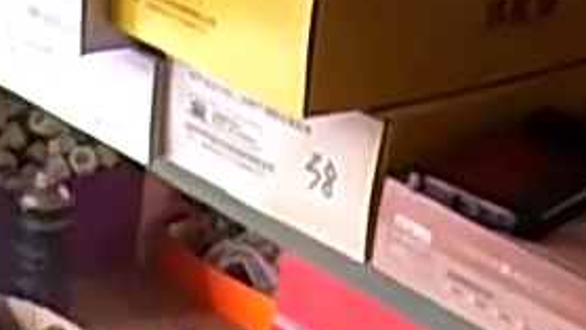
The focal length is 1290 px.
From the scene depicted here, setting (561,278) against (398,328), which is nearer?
(561,278)

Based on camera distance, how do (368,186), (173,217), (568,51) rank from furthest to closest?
(173,217) → (568,51) → (368,186)

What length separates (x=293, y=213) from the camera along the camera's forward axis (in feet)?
2.458

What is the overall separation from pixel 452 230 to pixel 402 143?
0.177 ft

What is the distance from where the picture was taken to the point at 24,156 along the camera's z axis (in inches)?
60.97

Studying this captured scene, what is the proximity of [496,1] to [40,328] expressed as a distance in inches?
31.32

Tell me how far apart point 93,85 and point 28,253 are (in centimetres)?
68.5

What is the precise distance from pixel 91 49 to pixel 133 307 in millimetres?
873

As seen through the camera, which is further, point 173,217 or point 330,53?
point 173,217

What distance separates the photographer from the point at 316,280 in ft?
4.599

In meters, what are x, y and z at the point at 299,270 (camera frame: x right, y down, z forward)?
(0.007, 0.115, 1.419)

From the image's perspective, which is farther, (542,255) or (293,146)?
(293,146)

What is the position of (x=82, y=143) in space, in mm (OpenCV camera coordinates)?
(-253, -25, 1587)

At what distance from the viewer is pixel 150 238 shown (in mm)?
1614

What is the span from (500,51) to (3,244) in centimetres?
85.5

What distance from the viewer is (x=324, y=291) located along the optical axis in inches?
55.44

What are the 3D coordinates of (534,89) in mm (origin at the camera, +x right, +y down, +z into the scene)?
(144, -45, 761)

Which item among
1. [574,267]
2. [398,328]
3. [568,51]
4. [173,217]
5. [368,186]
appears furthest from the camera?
[173,217]

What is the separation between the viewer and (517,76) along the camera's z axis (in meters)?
0.750

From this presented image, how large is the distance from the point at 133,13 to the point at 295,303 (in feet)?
2.362

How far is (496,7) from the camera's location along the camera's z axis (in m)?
0.719

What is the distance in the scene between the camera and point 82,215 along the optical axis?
1.598m

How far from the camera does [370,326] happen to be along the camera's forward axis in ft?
4.596
